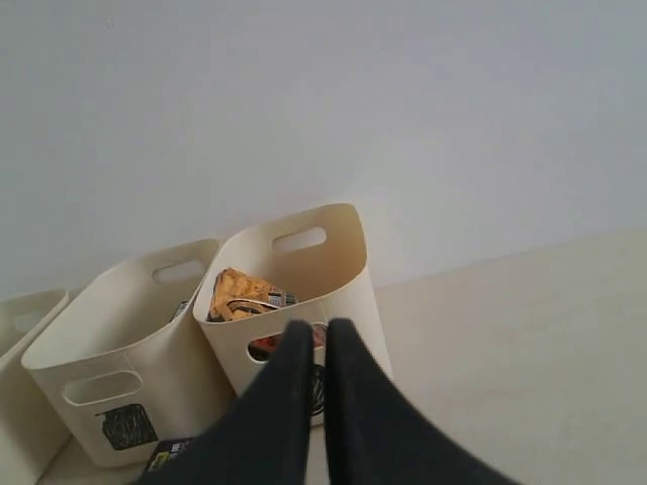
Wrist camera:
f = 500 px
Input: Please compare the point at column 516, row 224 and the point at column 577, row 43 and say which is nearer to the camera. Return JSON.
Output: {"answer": "point at column 577, row 43"}
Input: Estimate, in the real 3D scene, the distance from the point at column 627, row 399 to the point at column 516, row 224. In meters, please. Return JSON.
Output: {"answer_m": 0.292}
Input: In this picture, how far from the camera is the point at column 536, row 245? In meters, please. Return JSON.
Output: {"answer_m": 0.682}
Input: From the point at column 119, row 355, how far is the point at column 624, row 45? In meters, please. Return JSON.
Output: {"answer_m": 0.635}
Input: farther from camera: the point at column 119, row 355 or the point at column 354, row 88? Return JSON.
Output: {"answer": "point at column 354, row 88"}
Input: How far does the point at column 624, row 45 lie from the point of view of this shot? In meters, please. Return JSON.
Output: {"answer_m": 0.580}
